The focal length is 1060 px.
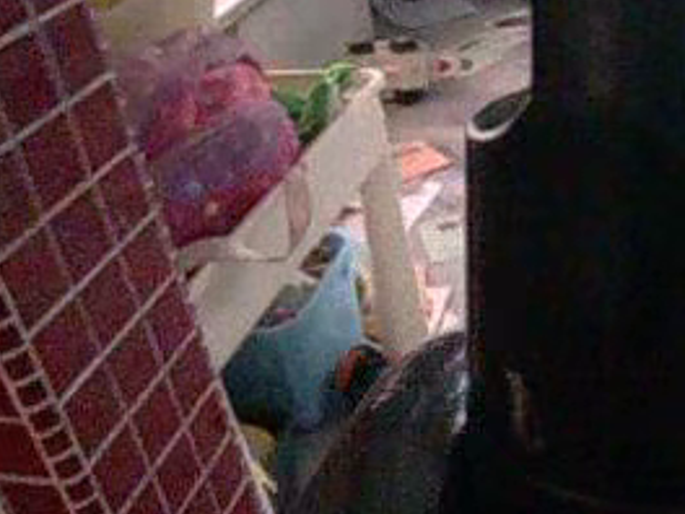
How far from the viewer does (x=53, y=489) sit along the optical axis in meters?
0.68

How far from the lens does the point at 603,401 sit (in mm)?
60

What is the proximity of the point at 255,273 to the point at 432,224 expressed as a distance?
732mm

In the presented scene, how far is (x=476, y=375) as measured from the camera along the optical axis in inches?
2.64

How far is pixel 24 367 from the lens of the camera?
636mm

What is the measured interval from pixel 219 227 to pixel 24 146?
323mm

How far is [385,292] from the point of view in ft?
4.16

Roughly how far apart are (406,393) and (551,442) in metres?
0.01

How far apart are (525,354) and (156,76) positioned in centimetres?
89.8

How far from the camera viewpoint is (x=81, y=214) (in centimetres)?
67.9

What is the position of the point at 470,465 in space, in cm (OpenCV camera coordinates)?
(0.8, 1.4, 6.8)

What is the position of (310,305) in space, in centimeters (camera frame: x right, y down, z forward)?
(-3.5, 5.6, 124.6)

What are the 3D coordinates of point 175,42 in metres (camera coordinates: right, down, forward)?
(-0.143, -0.187, 0.977)

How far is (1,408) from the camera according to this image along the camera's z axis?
2.127ft

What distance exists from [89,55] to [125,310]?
16.1 centimetres

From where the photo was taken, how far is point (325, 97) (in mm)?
1114

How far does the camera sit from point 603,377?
0.06 m
